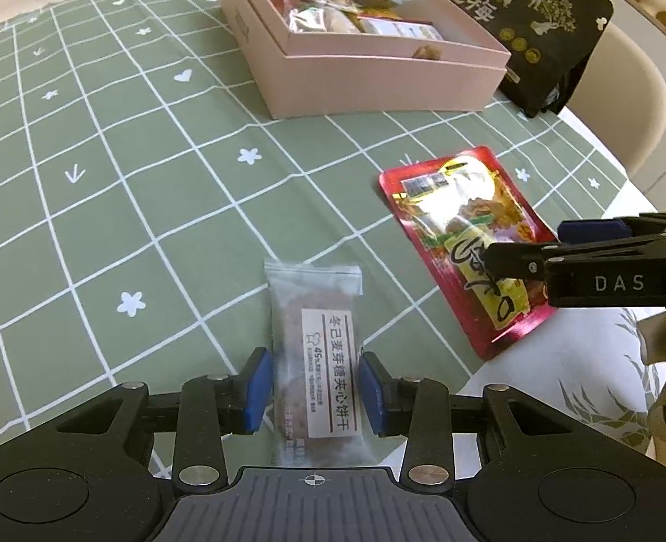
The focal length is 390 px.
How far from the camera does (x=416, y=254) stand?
0.218 metres

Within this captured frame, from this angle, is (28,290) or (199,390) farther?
(28,290)

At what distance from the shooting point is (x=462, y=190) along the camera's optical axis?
24.4cm

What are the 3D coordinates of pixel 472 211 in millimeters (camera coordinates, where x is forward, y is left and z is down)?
(236, -90, -38)

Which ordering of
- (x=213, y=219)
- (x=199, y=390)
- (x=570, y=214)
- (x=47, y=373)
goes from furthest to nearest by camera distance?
1. (x=570, y=214)
2. (x=213, y=219)
3. (x=47, y=373)
4. (x=199, y=390)

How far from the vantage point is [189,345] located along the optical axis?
0.538 feet

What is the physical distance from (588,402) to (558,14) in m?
0.351

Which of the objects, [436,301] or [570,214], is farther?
[570,214]

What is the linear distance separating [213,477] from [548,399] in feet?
0.656

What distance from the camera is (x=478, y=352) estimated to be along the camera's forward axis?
0.196 meters

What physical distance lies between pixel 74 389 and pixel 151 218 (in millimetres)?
97

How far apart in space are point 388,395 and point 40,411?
0.493ft

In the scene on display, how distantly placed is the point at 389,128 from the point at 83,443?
26.8 cm

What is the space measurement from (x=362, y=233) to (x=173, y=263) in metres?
0.103

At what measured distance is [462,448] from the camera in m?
0.158

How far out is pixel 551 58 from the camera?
0.969ft

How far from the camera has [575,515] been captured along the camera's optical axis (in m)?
0.045

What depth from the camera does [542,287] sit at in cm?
20.9

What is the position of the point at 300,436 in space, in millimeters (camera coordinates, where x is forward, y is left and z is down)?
(153, 13, 70)

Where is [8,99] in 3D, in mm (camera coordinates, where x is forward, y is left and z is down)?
(209, 261, -140)

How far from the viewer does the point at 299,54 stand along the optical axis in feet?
0.687

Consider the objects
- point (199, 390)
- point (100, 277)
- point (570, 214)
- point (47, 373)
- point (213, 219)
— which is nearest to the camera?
point (199, 390)

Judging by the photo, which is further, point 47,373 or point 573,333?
point 573,333
